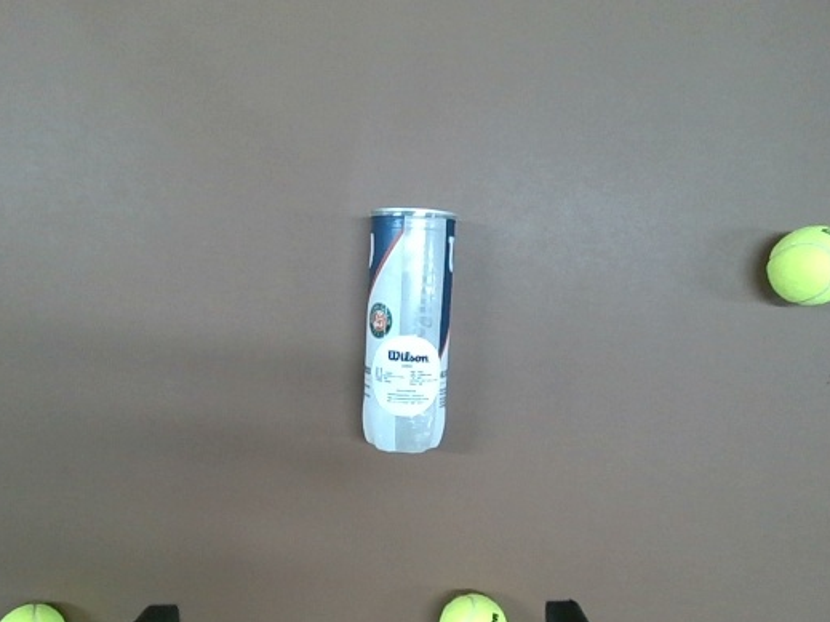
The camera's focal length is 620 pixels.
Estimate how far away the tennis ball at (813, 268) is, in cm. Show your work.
Actual span ≈ 6.5 cm
Edges: (813, 226), (813, 304)
Span in the image = 304 - 226 = 78 px
Distance = focal length · actual span / span in the image = 620 · 6.5 / 78 = 51.7 cm
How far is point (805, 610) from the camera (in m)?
0.611
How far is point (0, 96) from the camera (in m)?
0.580
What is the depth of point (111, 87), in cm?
57.2
